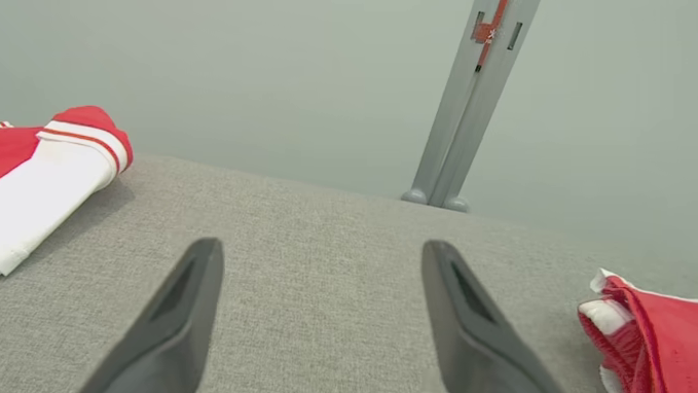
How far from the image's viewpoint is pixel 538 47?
0.69 m

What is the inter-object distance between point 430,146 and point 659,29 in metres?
0.32

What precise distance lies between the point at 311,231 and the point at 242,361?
138mm

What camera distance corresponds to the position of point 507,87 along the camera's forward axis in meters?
0.72

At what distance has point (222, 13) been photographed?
25.90 inches

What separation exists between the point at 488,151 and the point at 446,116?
0.09 m

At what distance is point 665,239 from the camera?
2.762ft

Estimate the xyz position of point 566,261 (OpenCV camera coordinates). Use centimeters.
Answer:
(17.9, 5.4, 42.6)

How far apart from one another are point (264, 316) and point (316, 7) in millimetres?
490

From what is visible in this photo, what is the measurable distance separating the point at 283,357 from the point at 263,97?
515 millimetres

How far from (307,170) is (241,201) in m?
0.38

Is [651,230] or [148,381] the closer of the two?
[148,381]

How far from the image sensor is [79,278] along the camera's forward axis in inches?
10.71

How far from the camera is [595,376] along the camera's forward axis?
0.30m

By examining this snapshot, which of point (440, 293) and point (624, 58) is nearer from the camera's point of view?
point (440, 293)

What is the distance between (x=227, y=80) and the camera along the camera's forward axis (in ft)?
2.29

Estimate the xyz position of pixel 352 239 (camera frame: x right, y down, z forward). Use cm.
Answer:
(0.2, 3.2, 37.5)

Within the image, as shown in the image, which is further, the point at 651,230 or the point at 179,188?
the point at 651,230

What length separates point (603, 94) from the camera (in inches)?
28.59

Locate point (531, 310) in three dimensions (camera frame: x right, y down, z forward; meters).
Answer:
(0.123, 0.077, 0.345)

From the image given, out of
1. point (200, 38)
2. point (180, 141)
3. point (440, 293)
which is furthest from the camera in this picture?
point (180, 141)

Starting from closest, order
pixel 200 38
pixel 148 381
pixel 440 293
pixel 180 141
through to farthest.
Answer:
1. pixel 148 381
2. pixel 440 293
3. pixel 200 38
4. pixel 180 141

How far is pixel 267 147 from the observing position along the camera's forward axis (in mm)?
749
